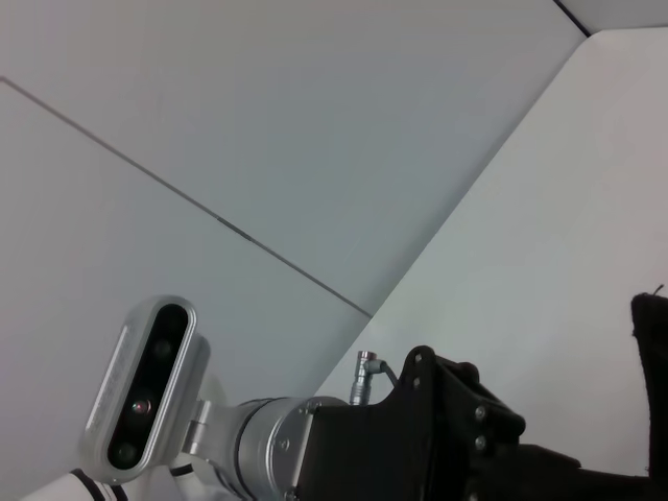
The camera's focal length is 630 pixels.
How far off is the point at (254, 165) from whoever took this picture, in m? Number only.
0.657
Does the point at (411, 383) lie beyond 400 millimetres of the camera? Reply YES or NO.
NO.
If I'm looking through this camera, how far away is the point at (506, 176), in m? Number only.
0.691
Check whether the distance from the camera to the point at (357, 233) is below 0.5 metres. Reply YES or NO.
NO.
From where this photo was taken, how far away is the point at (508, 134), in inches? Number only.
29.3
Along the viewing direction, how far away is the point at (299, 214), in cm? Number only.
68.9
